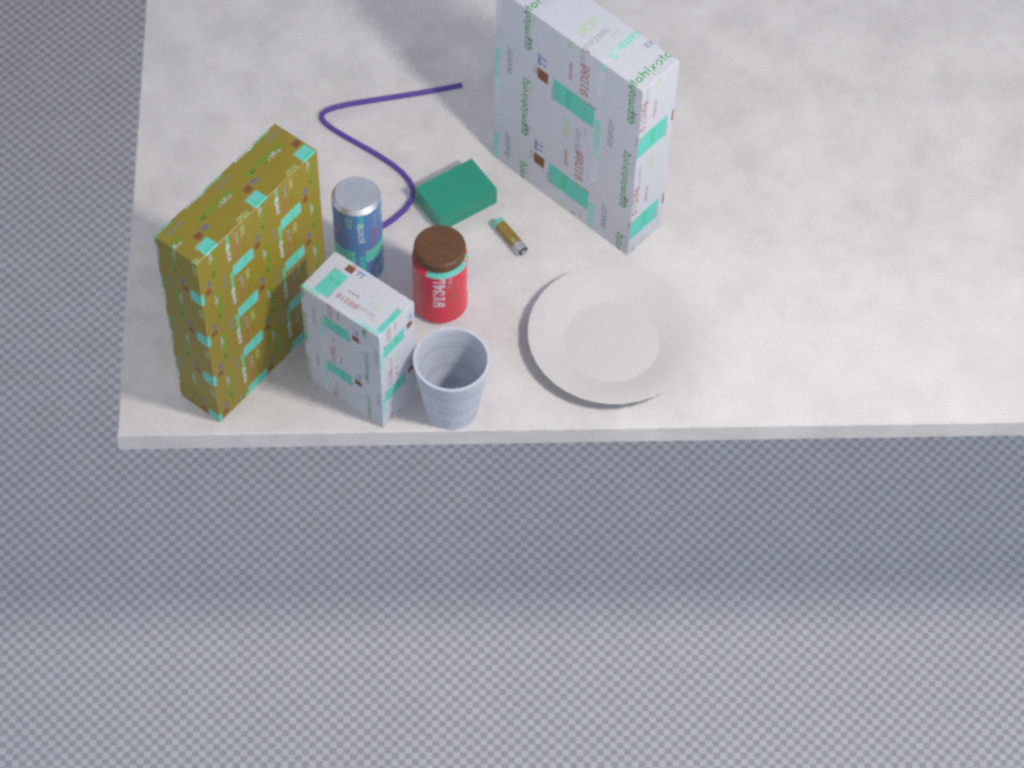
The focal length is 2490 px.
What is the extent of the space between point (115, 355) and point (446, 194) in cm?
105.2

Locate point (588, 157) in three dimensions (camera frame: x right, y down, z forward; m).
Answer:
(0.083, -0.246, 2.698)

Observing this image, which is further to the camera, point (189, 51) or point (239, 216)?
point (189, 51)

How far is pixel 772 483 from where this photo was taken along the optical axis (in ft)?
11.77

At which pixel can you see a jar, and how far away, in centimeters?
(440, 274), 264.4 centimeters

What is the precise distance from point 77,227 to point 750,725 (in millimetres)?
1291

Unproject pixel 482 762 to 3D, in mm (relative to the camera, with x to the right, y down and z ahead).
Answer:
(-40, 509, 3342)

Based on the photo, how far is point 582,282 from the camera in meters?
2.74

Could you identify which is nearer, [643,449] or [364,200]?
[364,200]

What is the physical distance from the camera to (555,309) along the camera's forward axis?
107.08 inches

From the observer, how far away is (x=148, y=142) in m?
2.85

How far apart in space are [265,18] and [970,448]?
4.217 feet

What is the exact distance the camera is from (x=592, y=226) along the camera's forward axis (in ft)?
9.15

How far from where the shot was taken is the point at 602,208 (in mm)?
2747

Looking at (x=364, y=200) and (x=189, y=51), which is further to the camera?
(x=189, y=51)

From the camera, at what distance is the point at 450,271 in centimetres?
264.2

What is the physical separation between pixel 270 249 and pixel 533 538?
3.628ft

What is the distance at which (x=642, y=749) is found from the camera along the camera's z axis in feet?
11.01

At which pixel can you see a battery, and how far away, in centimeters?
(510,236), 277.1 centimeters
